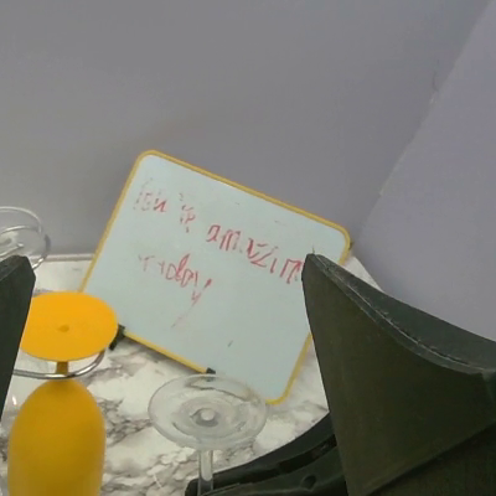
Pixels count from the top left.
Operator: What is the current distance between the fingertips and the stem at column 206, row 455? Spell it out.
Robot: Nineteen centimetres.
